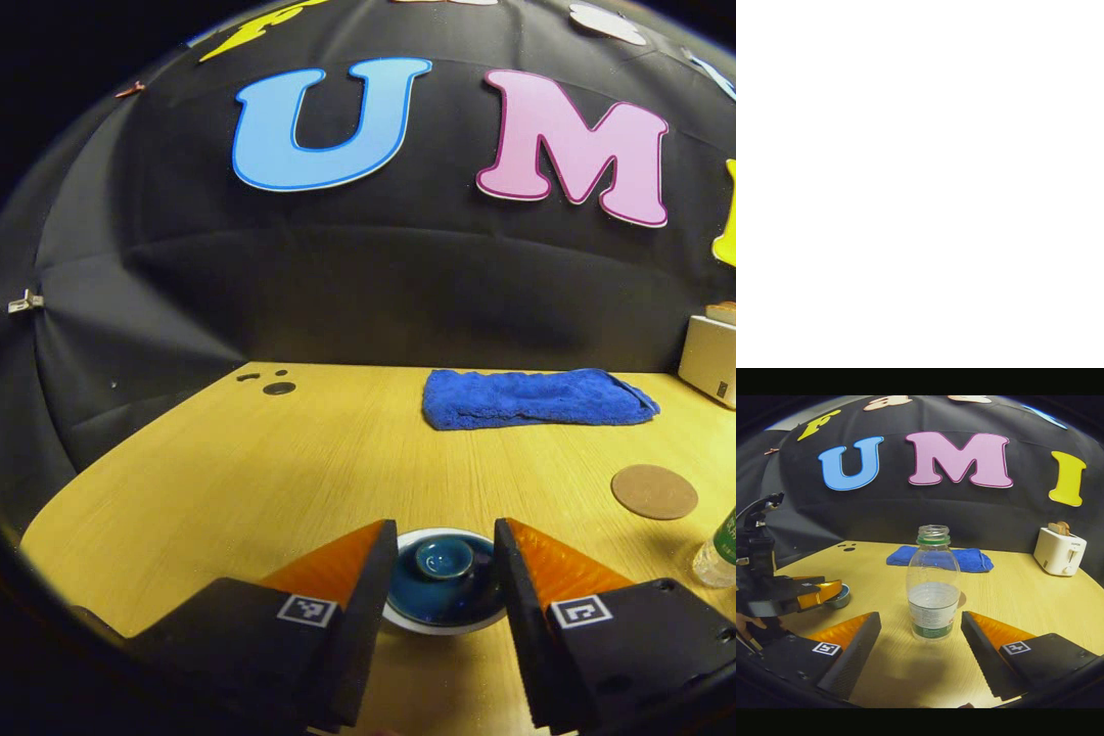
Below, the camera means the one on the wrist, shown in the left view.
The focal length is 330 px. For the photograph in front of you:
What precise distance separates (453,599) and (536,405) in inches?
13.08

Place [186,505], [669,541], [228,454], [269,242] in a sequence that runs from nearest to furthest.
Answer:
[669,541] → [186,505] → [228,454] → [269,242]

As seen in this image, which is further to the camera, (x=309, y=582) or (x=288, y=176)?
(x=288, y=176)

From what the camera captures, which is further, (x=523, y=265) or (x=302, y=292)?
(x=302, y=292)

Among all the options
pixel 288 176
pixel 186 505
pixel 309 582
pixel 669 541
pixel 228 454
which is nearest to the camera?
pixel 309 582

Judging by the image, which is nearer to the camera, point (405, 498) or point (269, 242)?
point (405, 498)

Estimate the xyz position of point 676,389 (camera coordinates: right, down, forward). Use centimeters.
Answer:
(54.8, 4.2, 39.1)

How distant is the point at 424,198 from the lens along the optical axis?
0.41 m

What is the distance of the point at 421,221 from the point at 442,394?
28.8cm

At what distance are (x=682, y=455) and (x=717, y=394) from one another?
241 millimetres

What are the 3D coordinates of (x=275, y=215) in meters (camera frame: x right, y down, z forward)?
(-0.160, -0.272, 0.458)

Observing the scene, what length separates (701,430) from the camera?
0.870 feet

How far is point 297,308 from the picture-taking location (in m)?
0.55

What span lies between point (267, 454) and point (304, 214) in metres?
0.39

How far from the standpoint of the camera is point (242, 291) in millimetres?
542

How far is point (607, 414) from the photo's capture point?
33.8 cm

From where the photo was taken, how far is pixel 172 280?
54.2 centimetres

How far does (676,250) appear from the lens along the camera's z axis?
33.8cm

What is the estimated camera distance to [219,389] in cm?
53.9

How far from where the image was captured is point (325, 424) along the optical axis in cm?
40.3

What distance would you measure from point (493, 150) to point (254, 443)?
0.55 metres

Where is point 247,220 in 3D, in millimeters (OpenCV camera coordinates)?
(-213, -272, 467)

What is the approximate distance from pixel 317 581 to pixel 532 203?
1.737 ft
